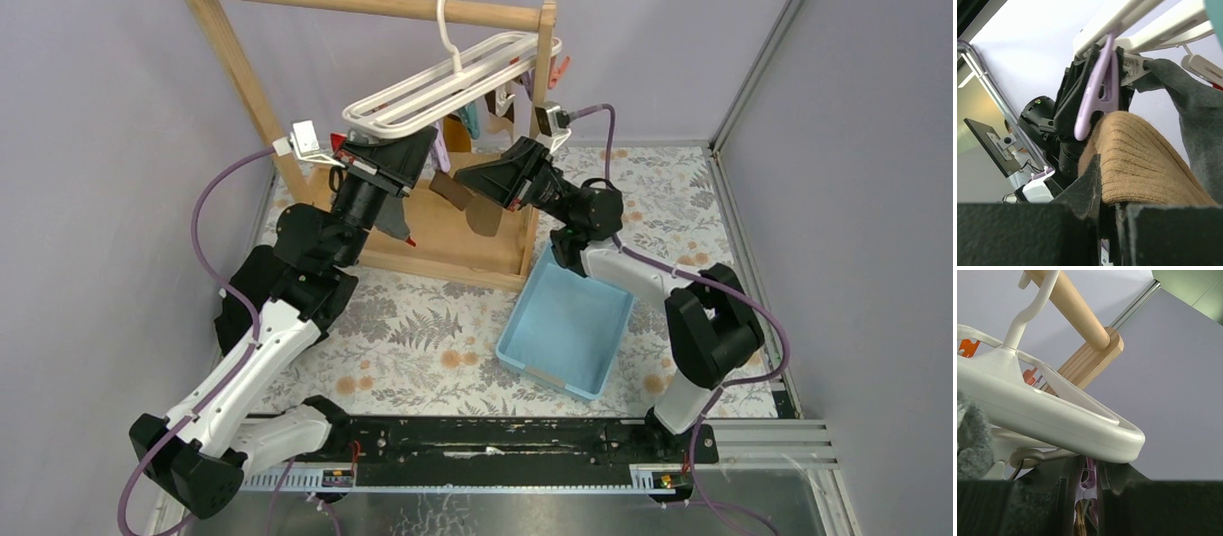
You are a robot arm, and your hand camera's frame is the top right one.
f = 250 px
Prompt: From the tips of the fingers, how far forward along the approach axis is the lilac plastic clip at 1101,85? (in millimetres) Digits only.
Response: 48

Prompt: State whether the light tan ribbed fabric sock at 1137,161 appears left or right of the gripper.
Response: right

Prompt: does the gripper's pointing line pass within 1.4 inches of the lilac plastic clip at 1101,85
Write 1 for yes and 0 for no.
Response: 1

